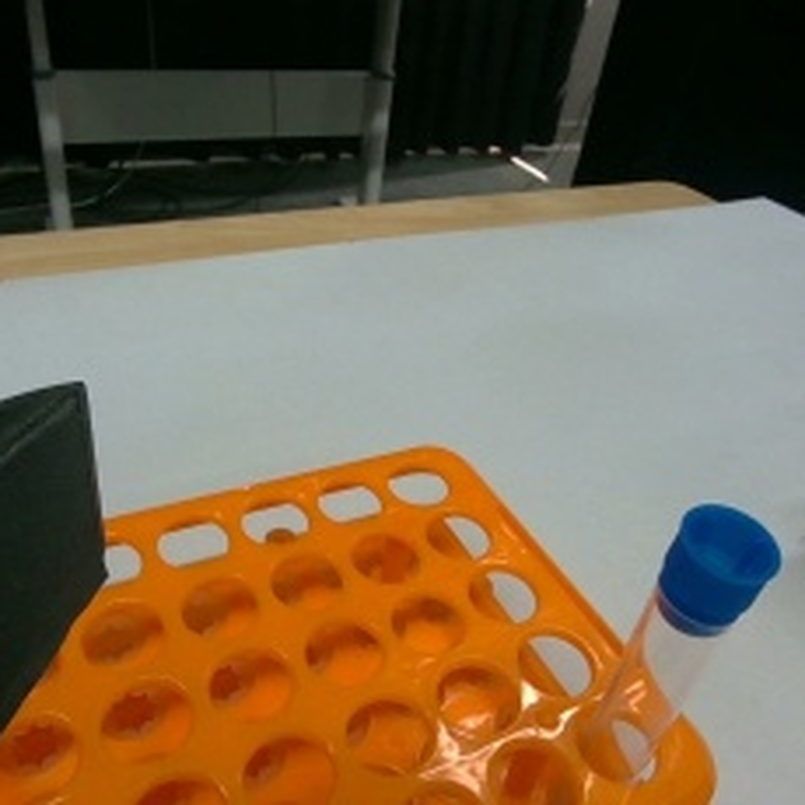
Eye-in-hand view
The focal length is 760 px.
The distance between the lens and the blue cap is 12.5 centimeters.
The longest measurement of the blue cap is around 2.0 centimeters.
